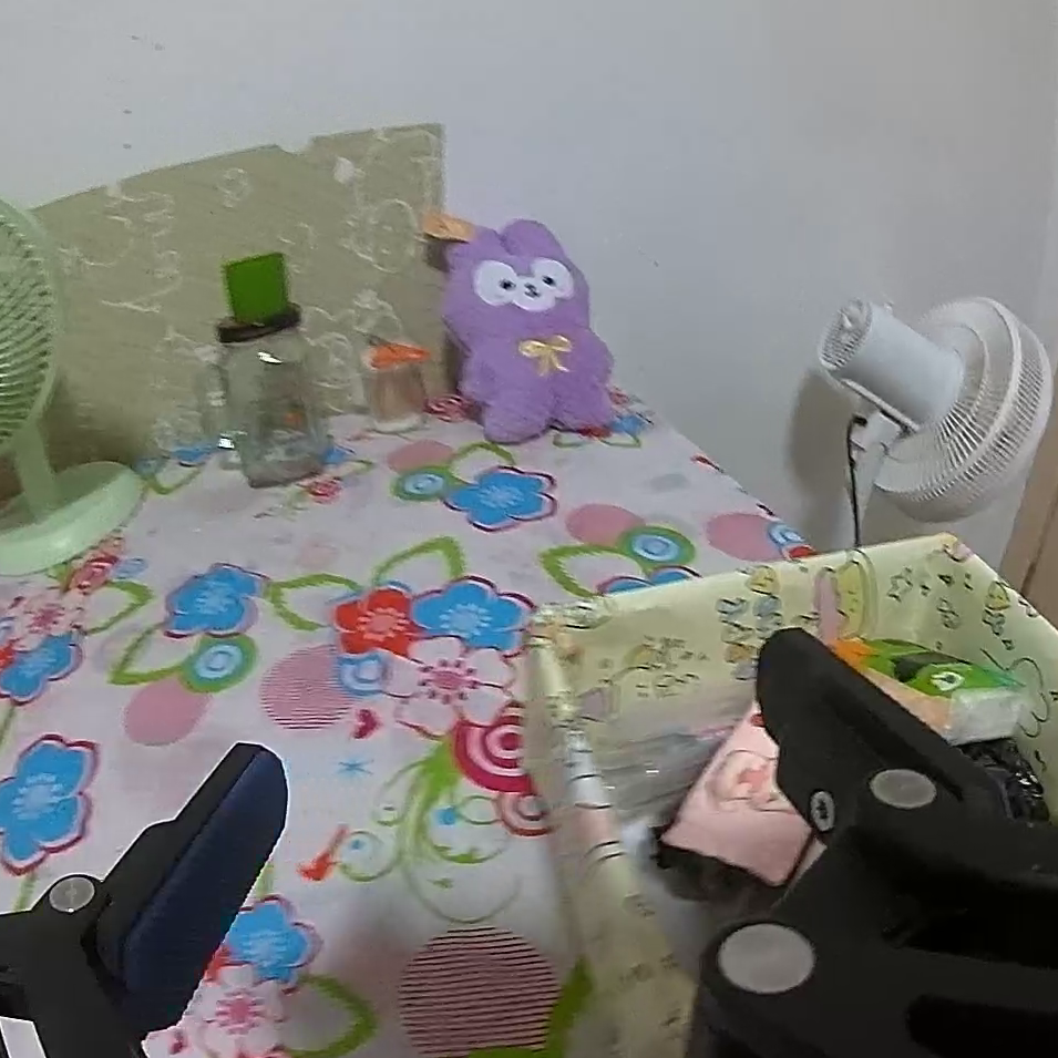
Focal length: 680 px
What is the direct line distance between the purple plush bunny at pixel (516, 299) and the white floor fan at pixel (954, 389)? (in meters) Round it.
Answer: ~0.50 meters.
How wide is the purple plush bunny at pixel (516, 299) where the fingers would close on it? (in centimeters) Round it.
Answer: ~12 centimeters.
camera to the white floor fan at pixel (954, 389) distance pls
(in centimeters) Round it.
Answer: ~67 centimeters.
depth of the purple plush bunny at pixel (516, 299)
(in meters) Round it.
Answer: ~0.57 meters.
